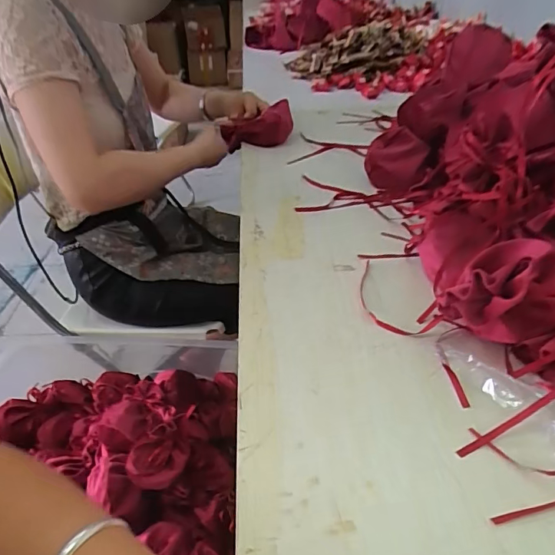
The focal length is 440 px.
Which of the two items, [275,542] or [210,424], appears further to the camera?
[210,424]

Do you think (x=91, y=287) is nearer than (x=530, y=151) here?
No

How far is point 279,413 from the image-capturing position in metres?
0.383

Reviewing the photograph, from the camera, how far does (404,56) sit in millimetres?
1278

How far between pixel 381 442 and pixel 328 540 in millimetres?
98

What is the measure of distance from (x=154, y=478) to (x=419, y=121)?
2.227 feet

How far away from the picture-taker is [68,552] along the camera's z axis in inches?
8.82

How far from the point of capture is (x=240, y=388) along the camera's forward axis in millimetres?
408

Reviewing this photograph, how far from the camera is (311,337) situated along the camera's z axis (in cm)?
46.7

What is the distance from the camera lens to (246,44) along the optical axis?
1696 millimetres

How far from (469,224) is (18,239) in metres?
1.748

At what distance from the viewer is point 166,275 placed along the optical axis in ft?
2.989

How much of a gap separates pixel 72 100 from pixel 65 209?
0.243m

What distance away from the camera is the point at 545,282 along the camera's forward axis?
0.415m

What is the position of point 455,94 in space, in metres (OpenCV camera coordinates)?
(0.248, -0.247, 0.698)

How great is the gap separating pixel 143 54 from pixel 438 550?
1.150 metres

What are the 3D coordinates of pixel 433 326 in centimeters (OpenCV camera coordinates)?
(15.9, 5.5, 46.2)

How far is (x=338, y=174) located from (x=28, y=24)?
1.660 feet

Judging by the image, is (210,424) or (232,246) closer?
(210,424)

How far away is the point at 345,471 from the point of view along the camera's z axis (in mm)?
335

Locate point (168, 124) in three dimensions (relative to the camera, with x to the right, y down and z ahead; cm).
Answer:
(-39.2, -52.0, 168.3)

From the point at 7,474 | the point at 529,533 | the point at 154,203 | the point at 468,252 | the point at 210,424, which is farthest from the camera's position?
the point at 154,203

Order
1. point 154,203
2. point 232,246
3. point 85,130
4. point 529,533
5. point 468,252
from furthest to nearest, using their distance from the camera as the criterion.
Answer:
point 232,246 > point 154,203 > point 85,130 > point 468,252 > point 529,533
